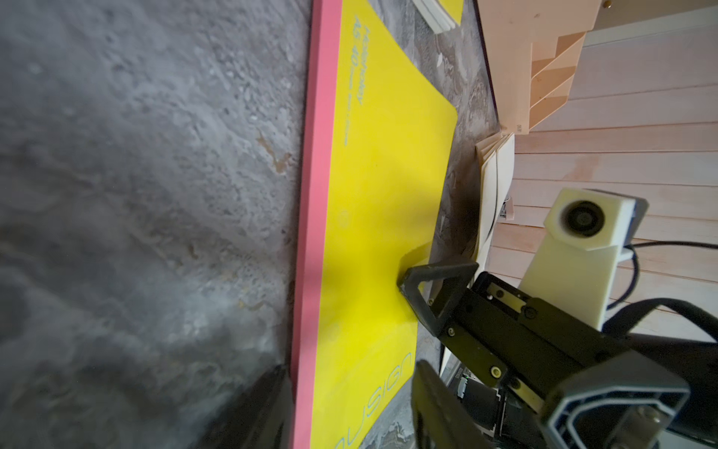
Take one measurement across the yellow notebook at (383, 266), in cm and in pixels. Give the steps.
Real size ≈ 21.7 cm
Edge pixels: (372, 424), (400, 48)
Size in pixels = √((400 − 372)² + (424 − 48)²) = 377 px
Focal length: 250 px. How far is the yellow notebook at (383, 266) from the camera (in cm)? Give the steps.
Depth = focal length × real size / size in pixels = 250 × 21.7 / 377 = 14.4 cm
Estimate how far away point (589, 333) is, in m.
0.140
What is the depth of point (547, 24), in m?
0.231
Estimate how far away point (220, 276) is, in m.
0.073
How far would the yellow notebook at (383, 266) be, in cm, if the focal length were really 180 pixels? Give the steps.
Depth = focal length × real size / size in pixels = 180 × 21.7 / 377 = 10.4 cm
